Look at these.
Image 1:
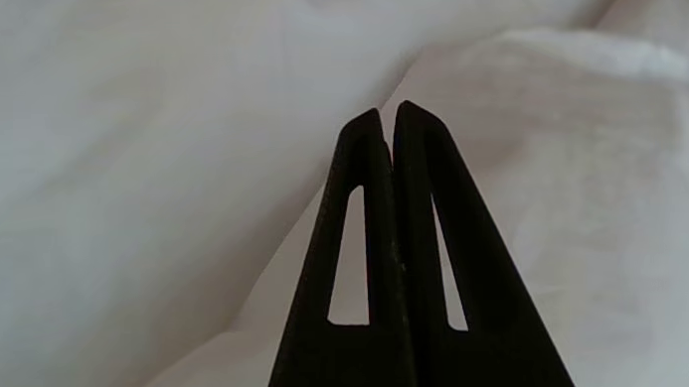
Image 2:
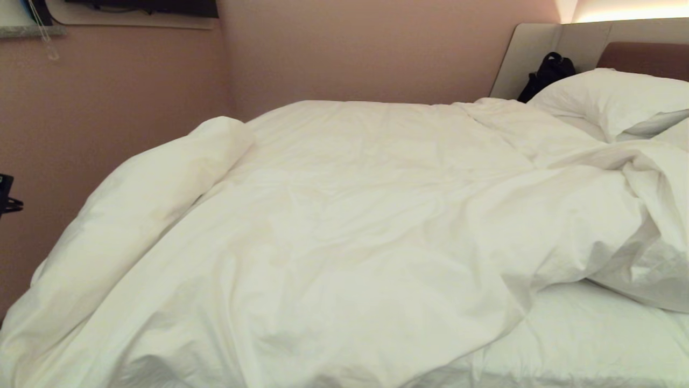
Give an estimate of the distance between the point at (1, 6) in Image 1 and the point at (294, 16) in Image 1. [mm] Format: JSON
{"estimate_mm": 116}
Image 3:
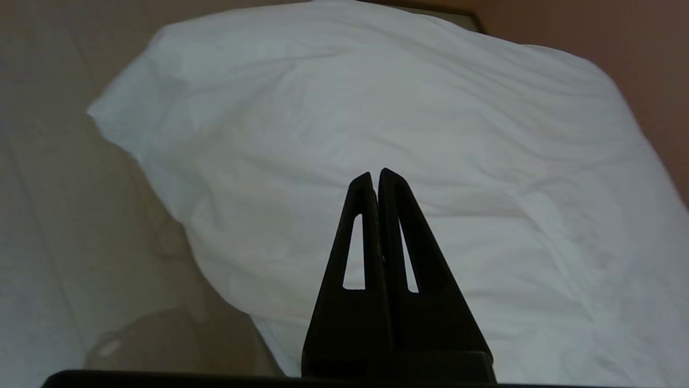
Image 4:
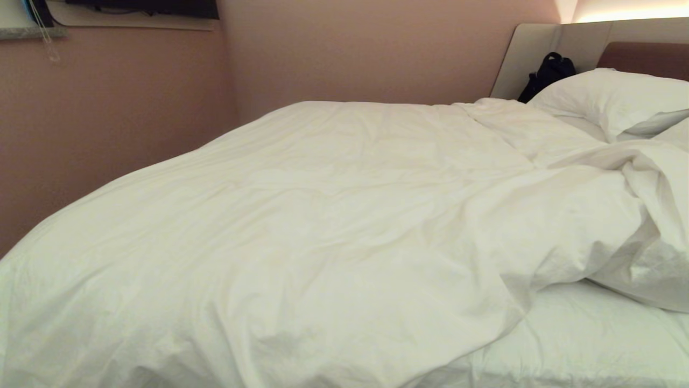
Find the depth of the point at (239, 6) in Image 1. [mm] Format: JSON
{"estimate_mm": 272}
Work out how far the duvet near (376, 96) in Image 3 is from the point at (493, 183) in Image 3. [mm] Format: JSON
{"estimate_mm": 237}
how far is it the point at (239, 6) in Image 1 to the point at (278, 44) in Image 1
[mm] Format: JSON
{"estimate_mm": 23}
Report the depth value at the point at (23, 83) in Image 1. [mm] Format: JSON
{"estimate_mm": 218}
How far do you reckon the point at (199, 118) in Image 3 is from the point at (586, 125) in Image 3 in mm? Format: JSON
{"estimate_mm": 1079}
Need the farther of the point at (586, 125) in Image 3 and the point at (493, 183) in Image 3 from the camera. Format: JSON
{"estimate": "point at (586, 125) in Image 3"}
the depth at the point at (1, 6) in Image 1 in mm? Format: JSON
{"estimate_mm": 214}
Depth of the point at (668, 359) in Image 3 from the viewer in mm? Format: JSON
{"estimate_mm": 810}
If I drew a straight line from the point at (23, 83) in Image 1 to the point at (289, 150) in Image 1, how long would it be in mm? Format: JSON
{"estimate_mm": 111}
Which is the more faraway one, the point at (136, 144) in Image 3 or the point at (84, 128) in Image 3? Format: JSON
{"estimate": "point at (84, 128) in Image 3"}
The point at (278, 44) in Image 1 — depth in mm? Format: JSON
{"estimate_mm": 278}
